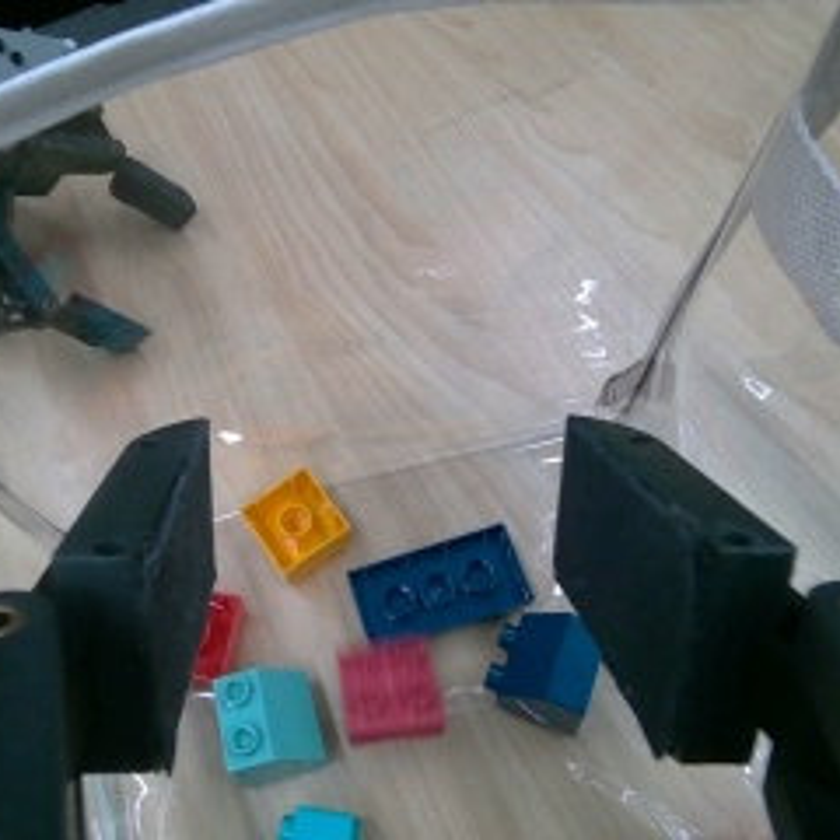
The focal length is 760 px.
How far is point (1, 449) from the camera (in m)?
0.34
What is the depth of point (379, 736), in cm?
26.9
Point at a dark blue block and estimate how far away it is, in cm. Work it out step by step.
Position in the image: (453, 586)
Edge pixels: (363, 613), (520, 563)
Apparent size = sqrt((520 - 363)**2 + (613 - 563)**2) = 165 px
Actual size ~ 6.2 cm
Depth = focal length * actual size / apparent size = 760 * 6.2 / 165 = 28.6 cm
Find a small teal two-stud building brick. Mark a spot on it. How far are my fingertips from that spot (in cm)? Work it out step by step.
Where the fingertips would meet: at (384, 464), depth ~ 11.2 cm
Small teal two-stud building brick: at (267, 701), depth ~ 25.4 cm
Ahead = object depth - fingertip depth = 25.4 - 11.2 = 14.2 cm
Right of the fingertips ~ -2.8 cm
Down from the fingertips ~ 8.8 cm
Total distance = sqrt(ahead**2 + right**2 + down**2) = sqrt(14.2**2 + (-2.8)**2 + 8.8**2) = 16.9 cm
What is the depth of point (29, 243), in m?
0.40
